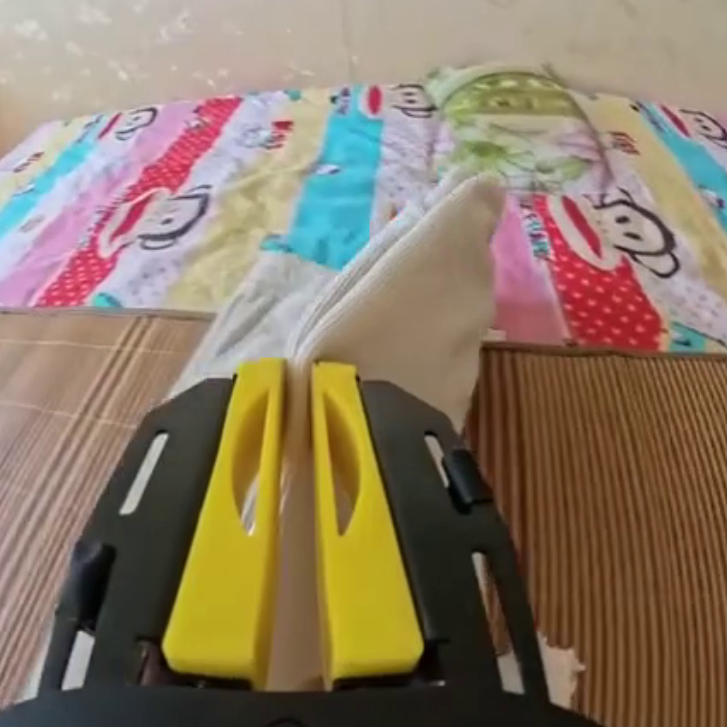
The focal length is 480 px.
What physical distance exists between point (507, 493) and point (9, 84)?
69.72 inches

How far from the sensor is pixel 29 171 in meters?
0.995

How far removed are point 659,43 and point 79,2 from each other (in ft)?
4.994

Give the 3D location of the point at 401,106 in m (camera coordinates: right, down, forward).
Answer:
(0.098, -0.573, 0.997)

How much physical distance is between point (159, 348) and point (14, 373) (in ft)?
0.705

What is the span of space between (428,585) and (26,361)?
65.1 centimetres

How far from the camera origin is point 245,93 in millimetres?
1158

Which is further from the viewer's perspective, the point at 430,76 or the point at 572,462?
the point at 430,76

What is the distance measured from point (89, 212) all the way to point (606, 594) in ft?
3.190

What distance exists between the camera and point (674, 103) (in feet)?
3.293

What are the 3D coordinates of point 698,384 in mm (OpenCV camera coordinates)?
(375, 20, 468)

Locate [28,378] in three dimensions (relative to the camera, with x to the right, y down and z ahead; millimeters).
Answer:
(-425, 18, 513)

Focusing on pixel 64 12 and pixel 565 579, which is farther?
pixel 64 12

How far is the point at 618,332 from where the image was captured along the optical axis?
20.75 inches

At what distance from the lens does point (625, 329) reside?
529 mm

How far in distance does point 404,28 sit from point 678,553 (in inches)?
46.22

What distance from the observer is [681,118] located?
0.963 metres

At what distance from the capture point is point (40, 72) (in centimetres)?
110.5

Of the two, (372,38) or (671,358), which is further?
(372,38)

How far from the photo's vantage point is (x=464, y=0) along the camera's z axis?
938 millimetres

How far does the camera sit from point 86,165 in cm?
96.3

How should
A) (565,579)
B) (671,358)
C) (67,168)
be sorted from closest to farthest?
(565,579)
(671,358)
(67,168)

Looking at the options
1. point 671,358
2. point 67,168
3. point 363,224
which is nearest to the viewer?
point 671,358
